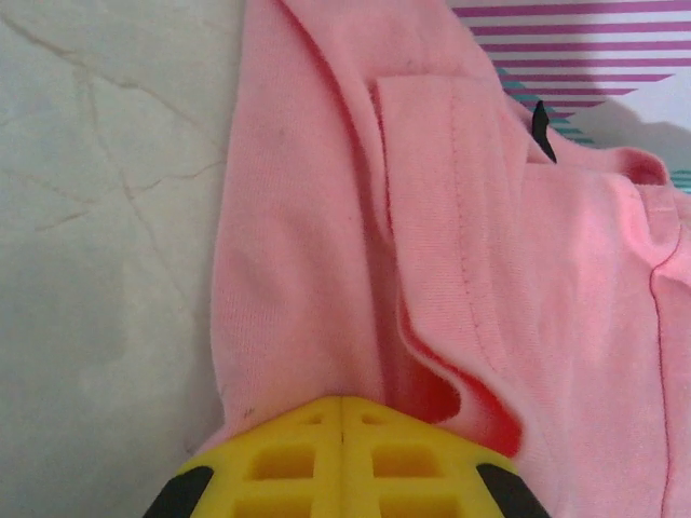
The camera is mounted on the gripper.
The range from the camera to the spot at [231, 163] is 8.6 centimetres.
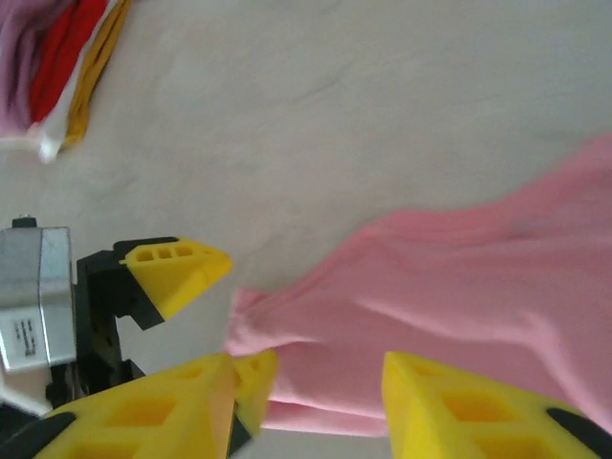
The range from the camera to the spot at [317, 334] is 27.9 centimetres.
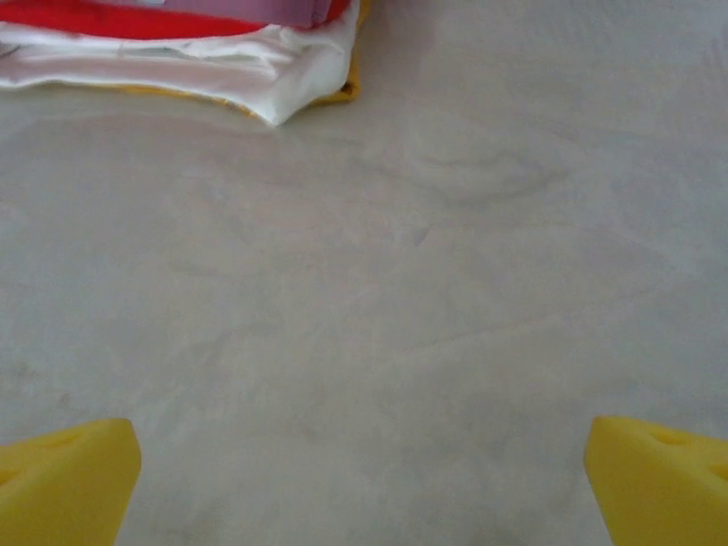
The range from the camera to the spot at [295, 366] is 14.6 centimetres.
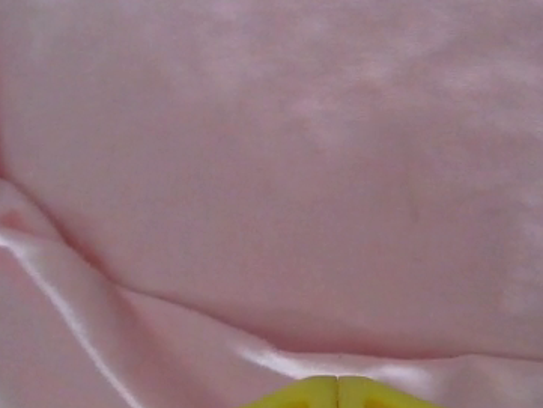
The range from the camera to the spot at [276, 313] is 19.1 centimetres.
